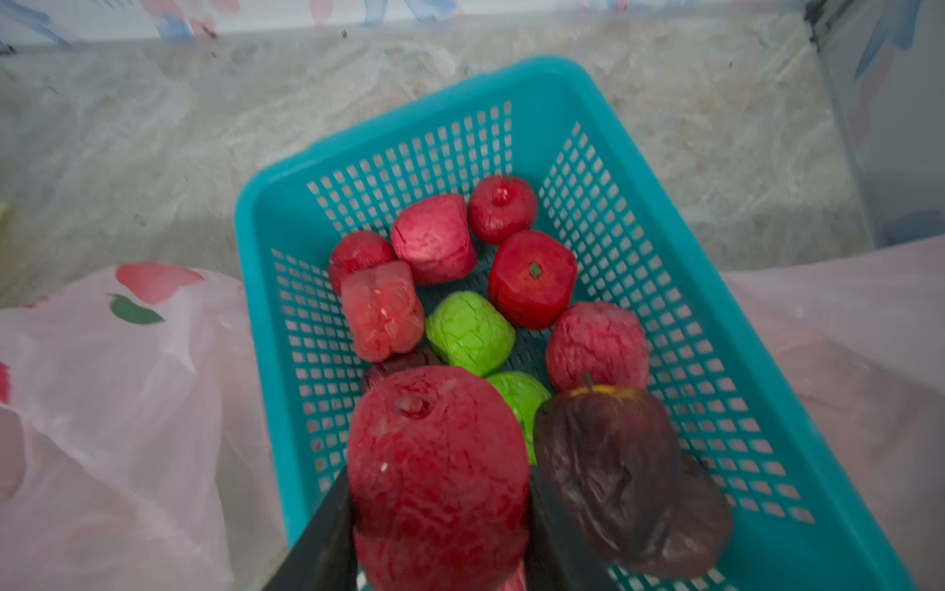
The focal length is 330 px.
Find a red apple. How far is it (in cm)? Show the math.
Location: (503, 204)
Edges: (468, 210), (537, 210)
Apparent size = 537 - 468 = 69 px
Real size ≈ 5.9 cm
Distance = focal length · real size / apparent size = 330 · 5.9 / 69 = 28.2 cm
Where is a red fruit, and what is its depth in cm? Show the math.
Location: (438, 460)
Edges: (349, 478), (528, 478)
Apparent size = 528 - 349 = 179 px
Real size ≈ 4.3 cm
Distance = focal length · real size / apparent size = 330 · 4.3 / 179 = 7.9 cm
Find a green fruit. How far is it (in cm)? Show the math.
Location: (470, 335)
Edges: (439, 304), (500, 365)
Apparent size = √((500 - 439)² + (365 - 304)²) = 86 px
Real size ≈ 6.4 cm
Distance = focal length · real size / apparent size = 330 · 6.4 / 86 = 24.6 cm
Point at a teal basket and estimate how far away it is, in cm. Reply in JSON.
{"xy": [526, 121], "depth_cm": 26.4}
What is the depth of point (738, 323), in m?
0.18
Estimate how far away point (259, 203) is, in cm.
24.0
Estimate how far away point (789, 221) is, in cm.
30.5
